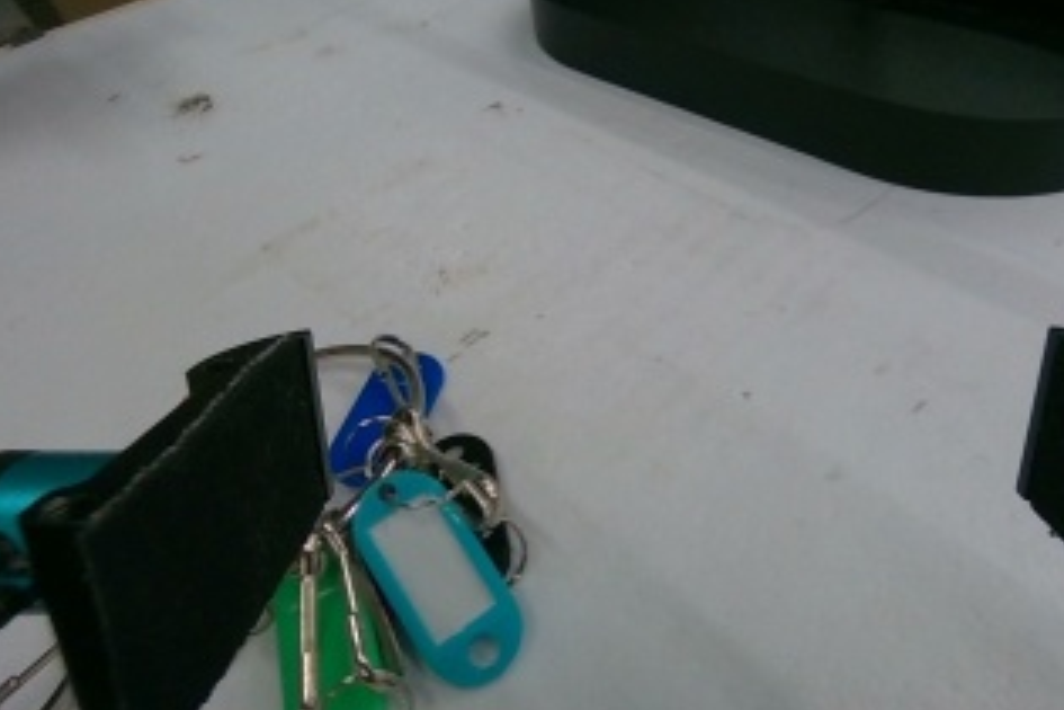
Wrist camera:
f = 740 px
[request] How much does the teal key tag measure along its longest side? Tell me briefly.
[reply] Best guess, 4.8 cm.
[request] The teal key tag and the black oval tray: which one is nearer to the camera? Tell me briefly.
[reply] The teal key tag, by the look of it.
[request] Please give distance of the black oval tray at pixel x=960, y=65 from the teal key tag at pixel x=444, y=586. Tell me briefly.
[reply] Around 30.0 cm.
[request] To grasp the teal key tag, what opening width is needed? Tell me briefly.
[reply] I'd estimate 2.1 cm.
